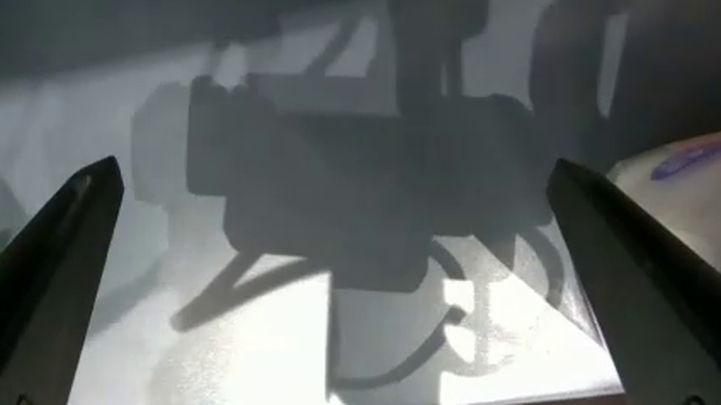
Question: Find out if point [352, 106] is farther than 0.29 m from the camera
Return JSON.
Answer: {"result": false}

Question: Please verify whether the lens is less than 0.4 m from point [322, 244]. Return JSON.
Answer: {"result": true}

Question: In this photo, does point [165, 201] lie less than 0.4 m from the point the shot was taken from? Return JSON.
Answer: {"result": true}

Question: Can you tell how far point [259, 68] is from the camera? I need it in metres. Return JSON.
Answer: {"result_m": 0.181}

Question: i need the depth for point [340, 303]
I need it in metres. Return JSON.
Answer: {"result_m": 0.187}

